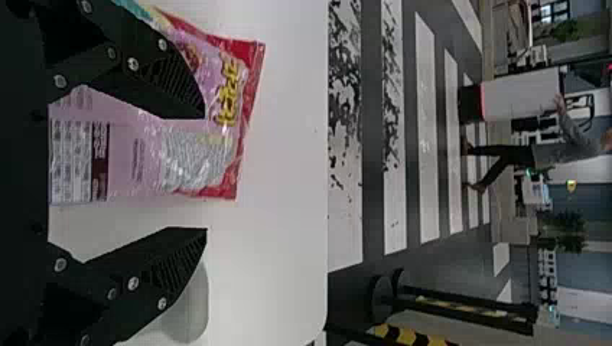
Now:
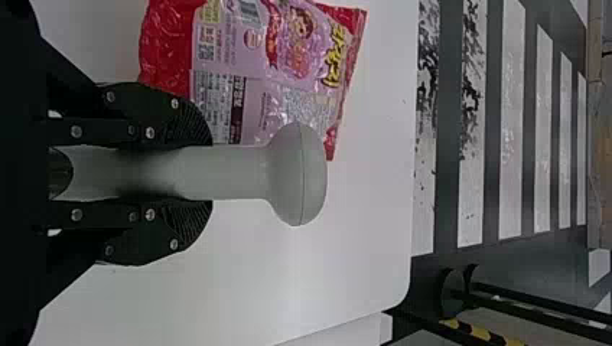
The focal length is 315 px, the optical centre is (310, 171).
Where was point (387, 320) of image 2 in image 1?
[321, 336]
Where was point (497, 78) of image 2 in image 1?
[413, 95]
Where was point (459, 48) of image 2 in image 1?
[379, 67]
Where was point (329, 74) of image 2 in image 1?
[223, 111]
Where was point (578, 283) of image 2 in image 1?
[486, 275]
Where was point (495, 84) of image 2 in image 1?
[412, 100]
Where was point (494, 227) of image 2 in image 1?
[416, 231]
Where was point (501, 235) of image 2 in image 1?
[423, 239]
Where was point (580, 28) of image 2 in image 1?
[477, 53]
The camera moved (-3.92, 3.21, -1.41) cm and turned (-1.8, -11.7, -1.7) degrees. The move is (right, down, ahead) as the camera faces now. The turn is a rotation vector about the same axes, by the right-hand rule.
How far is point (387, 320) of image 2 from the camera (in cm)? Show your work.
Match in image 1: (321, 336)
Lens distortion: small
With the camera's turn undone = (321, 336) rotated by (1.8, 11.7, 1.7) degrees = (381, 329)
Disparity in y = 329 - 320 = 9 px, too small to triangulate
Depth by eye: about 169.4 cm
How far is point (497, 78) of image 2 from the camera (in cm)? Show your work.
Match in image 1: (413, 95)
Lens distortion: small
With the camera's turn undone = (413, 95) rotated by (1.8, 11.7, 1.7) degrees = (494, 81)
Disparity in x = 494 - 497 = -3 px, too small to triangulate
Depth by eye: about 265.2 cm
